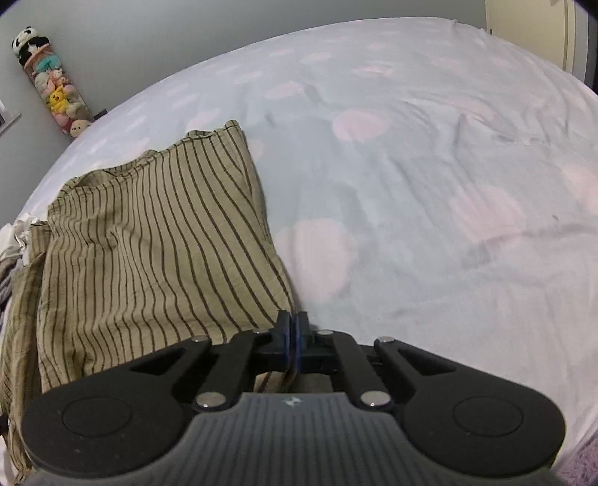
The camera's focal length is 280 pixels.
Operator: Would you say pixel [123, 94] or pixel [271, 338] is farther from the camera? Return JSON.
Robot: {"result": "pixel [123, 94]"}
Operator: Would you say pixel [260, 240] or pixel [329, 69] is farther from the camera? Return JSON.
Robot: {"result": "pixel [329, 69]"}
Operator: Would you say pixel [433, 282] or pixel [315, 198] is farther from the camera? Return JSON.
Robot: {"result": "pixel [315, 198]"}
